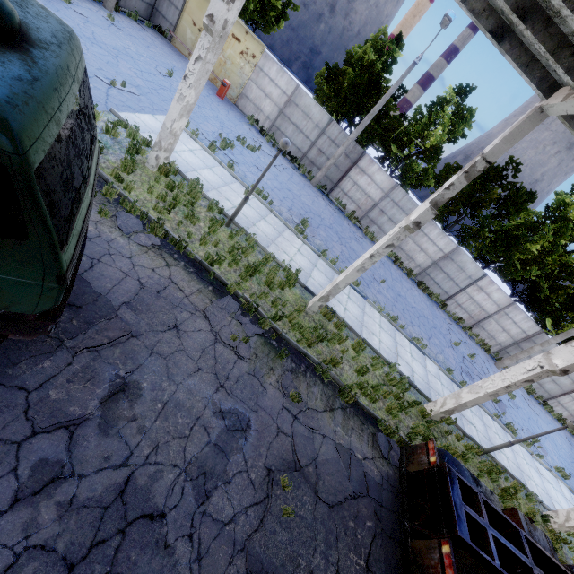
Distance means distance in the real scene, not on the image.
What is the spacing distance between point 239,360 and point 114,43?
1636cm

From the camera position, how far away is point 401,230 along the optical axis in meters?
7.80

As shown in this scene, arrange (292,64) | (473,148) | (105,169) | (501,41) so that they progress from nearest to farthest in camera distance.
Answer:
1. (501,41)
2. (105,169)
3. (292,64)
4. (473,148)

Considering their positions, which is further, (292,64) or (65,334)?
(292,64)

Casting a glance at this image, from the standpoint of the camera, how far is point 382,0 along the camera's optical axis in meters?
65.8

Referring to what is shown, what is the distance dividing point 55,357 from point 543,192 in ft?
323

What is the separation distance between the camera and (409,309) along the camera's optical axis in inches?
661

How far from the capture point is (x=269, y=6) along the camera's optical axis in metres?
27.4

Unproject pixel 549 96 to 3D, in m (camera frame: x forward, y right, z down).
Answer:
(5.95, 5.44, -3.95)

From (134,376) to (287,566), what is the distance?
4094 millimetres

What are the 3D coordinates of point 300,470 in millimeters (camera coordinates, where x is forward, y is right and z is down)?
(6000, 272, 3834)

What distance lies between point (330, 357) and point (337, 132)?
16.1m

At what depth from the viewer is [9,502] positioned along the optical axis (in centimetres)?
337

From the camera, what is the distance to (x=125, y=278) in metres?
6.18

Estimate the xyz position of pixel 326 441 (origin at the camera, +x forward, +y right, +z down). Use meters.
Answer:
(6.92, 0.96, 3.73)

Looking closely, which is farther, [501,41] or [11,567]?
[501,41]

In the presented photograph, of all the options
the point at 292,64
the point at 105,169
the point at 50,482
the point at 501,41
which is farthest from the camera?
the point at 292,64

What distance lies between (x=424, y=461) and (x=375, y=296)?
341 inches

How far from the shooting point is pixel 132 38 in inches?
608

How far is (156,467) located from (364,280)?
12.7 m

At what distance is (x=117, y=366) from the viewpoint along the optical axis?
5008 mm

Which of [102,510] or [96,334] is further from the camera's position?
[96,334]

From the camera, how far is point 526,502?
1139 cm
